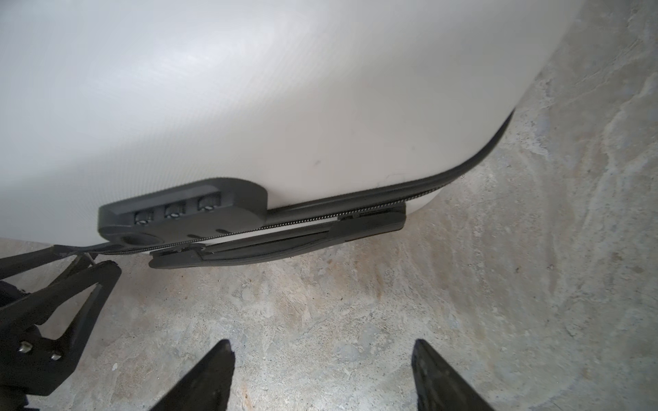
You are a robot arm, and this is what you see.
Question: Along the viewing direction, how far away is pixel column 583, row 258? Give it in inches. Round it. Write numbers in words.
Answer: seven inches

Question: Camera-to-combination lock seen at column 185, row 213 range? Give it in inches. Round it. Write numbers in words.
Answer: four inches

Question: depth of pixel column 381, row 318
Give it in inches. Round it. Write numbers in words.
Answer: eight inches

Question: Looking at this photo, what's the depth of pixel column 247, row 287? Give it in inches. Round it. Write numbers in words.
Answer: ten inches

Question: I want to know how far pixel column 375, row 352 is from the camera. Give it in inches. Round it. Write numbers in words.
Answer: eight inches

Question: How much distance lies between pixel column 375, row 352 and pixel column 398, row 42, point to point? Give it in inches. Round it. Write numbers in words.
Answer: eight inches

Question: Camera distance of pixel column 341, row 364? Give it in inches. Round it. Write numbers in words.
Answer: eight inches

